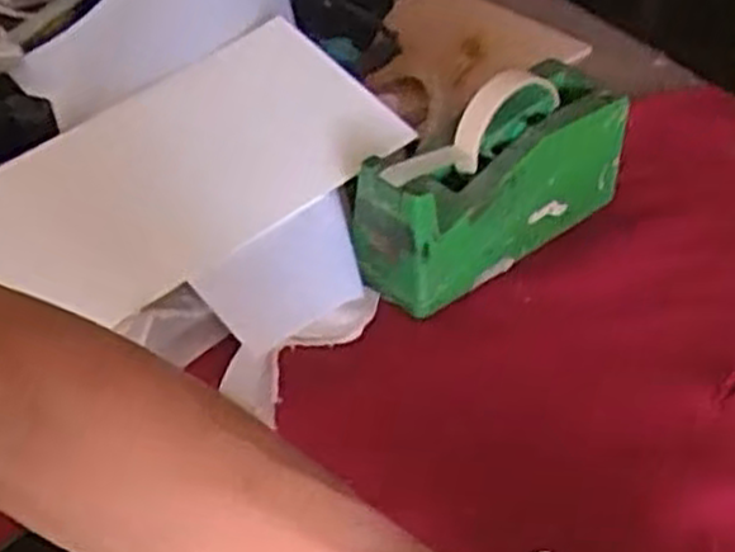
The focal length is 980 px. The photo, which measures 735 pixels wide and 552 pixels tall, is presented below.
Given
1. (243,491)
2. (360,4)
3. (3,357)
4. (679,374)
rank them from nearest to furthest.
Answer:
1. (3,357)
2. (243,491)
3. (679,374)
4. (360,4)

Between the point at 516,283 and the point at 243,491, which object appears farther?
the point at 516,283

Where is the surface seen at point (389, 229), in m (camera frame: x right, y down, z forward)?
(0.014, -0.030, 0.627)

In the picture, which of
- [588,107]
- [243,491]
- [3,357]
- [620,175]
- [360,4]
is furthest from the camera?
[360,4]

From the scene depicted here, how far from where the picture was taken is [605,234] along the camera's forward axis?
0.722m

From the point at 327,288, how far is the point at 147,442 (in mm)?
290

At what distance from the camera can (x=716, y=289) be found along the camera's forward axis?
65.4 centimetres

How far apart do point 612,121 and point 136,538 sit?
18.25 inches

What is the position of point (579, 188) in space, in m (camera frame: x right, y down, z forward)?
(0.152, -0.063, 0.696)

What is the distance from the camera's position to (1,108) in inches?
28.31

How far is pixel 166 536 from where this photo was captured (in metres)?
0.349

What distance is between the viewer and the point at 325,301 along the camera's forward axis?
2.035 ft

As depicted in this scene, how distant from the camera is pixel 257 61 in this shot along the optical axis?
0.725 metres

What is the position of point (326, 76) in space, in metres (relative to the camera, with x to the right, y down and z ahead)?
(-0.030, -0.146, 0.724)

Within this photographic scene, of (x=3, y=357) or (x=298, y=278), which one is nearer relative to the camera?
(x=3, y=357)

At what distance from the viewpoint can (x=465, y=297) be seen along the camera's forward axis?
66.0 centimetres

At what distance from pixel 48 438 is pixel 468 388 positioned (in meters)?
0.333

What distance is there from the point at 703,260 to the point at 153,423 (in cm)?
46.1

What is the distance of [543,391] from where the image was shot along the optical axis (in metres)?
0.609

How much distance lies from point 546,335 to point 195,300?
0.751ft

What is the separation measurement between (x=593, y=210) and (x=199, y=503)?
18.04 inches

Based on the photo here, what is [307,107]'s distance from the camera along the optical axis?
0.705m

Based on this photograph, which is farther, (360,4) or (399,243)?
(360,4)
